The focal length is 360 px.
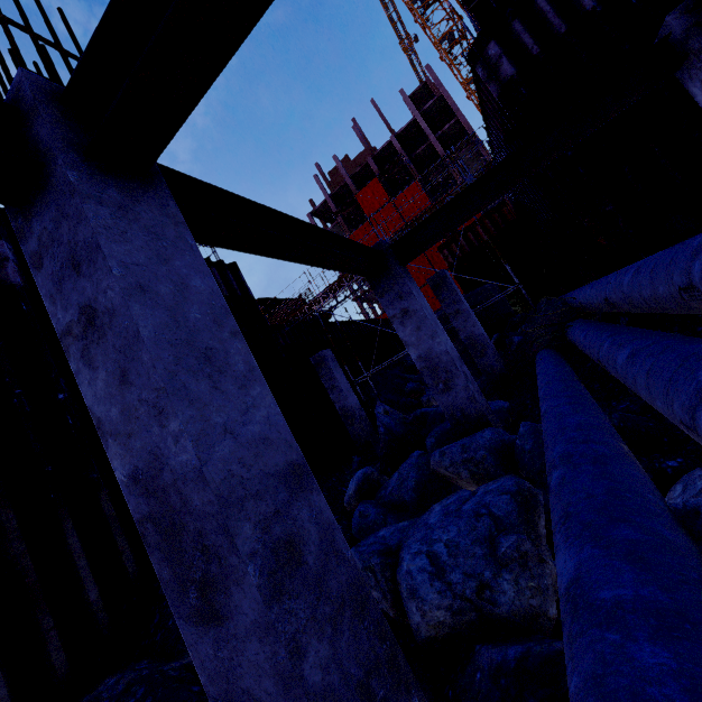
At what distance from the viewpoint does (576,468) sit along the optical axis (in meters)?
2.54

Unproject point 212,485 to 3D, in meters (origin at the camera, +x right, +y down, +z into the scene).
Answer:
(-0.58, 0.56, 1.50)

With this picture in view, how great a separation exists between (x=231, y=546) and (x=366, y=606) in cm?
83

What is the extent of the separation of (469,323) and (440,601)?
8.68 metres

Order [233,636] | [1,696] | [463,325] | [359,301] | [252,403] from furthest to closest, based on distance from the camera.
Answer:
[359,301] → [463,325] → [1,696] → [252,403] → [233,636]

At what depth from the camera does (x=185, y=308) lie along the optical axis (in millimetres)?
1872

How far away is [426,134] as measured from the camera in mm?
46133

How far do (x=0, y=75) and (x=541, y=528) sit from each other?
17.2 feet

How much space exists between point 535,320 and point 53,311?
1320 centimetres

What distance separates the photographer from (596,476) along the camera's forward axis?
2335mm

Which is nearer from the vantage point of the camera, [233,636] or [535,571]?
[233,636]

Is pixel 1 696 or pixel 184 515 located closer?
pixel 184 515

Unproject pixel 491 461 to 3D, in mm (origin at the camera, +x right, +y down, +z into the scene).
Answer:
(1783, 1399, 4576)

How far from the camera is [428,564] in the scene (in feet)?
9.81

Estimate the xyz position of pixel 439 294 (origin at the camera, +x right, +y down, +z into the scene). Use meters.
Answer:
(2.65, -1.72, 10.85)

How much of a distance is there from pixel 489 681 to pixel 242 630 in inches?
70.9

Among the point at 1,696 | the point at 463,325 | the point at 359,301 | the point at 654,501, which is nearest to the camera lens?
the point at 654,501

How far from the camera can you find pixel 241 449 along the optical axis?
171cm

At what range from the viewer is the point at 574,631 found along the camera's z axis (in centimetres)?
144

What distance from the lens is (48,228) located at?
6.02ft

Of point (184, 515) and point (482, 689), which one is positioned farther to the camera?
point (482, 689)

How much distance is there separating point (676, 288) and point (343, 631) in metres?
3.42

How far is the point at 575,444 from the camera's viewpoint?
2.93 metres
